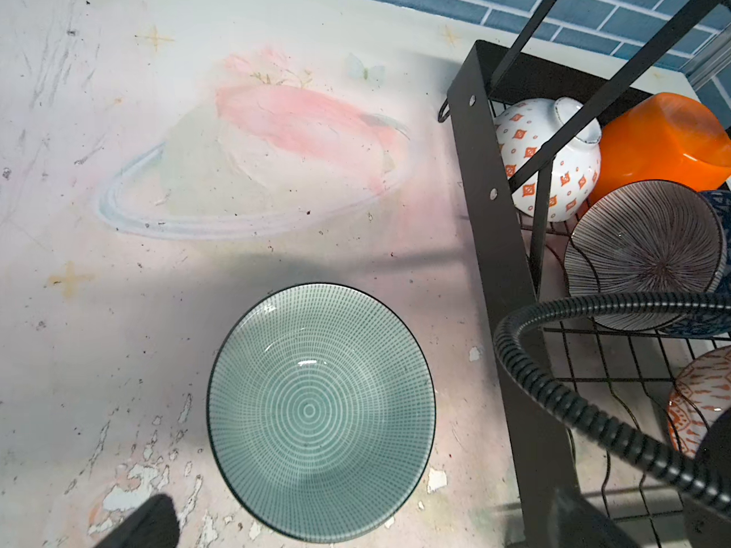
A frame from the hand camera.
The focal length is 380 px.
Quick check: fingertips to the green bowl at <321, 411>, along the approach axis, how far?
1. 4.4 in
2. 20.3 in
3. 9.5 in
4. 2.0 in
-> 1
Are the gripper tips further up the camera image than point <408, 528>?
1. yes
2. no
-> 1
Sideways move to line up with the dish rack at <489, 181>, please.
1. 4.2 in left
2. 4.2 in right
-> 2
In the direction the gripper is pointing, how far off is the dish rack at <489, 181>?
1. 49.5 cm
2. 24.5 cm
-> 2
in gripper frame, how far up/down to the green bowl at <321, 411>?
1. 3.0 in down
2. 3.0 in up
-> 1
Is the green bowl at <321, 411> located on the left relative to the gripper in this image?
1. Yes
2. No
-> 1
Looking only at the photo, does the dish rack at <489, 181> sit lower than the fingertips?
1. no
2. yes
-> 1
